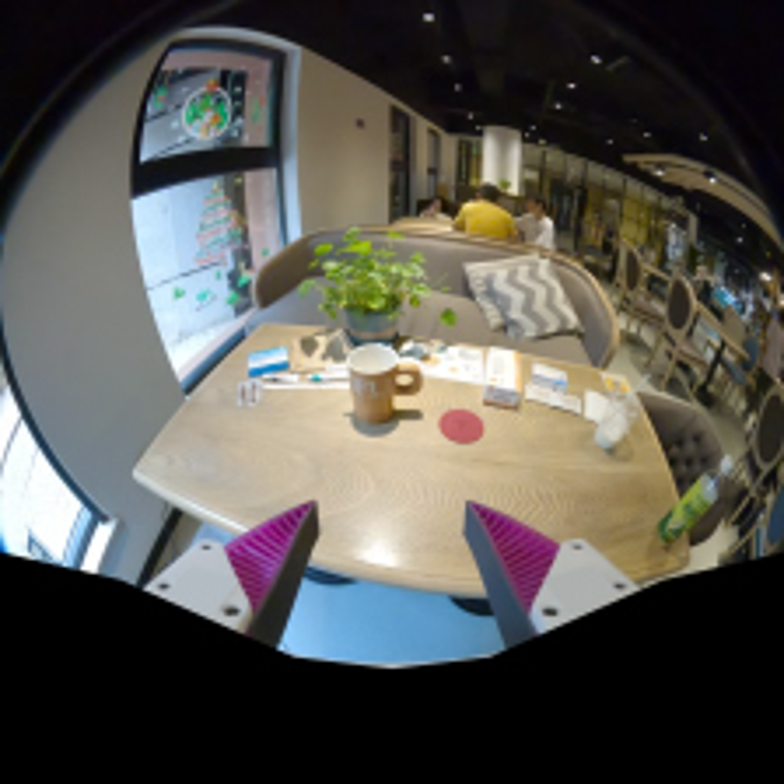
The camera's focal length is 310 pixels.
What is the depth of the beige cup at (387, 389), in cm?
58.8
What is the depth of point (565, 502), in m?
0.442
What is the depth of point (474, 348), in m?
0.809
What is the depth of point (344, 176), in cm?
207.7
